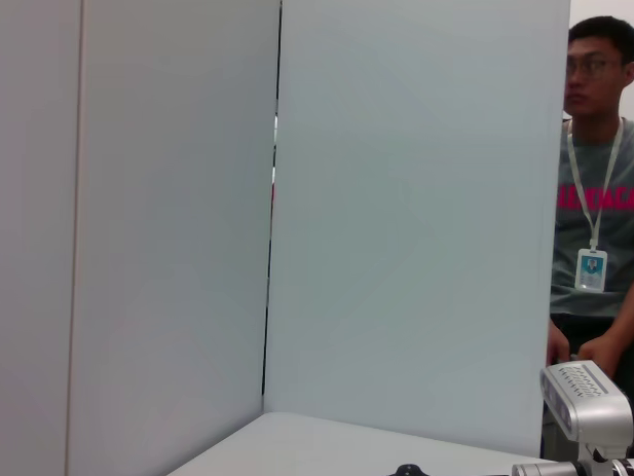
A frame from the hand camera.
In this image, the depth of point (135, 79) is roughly 628 mm.
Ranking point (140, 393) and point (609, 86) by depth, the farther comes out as point (609, 86).
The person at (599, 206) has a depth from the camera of 1329 mm.
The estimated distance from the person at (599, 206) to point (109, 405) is 1092 mm.
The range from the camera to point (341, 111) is 888 mm.
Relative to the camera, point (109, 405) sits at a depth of 619 mm.
